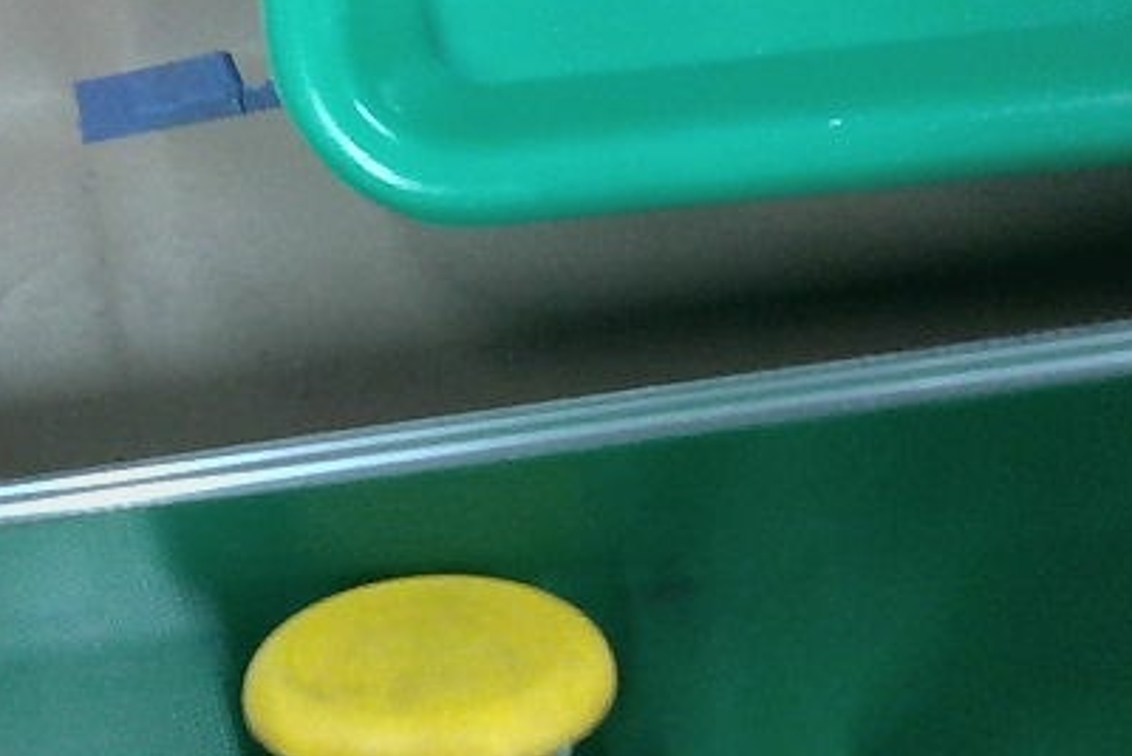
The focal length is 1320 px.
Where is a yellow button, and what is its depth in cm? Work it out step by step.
Location: (437, 680)
Endpoints: (244, 682), (615, 682)
Size in pixels = 615 - 244 = 371 px
Actual size: about 4.2 cm
Distance = focal length * actual size / size in pixels = 1320 * 4.2 / 371 = 14.9 cm
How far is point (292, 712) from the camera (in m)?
0.145
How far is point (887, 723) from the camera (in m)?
0.157
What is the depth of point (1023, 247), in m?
0.208
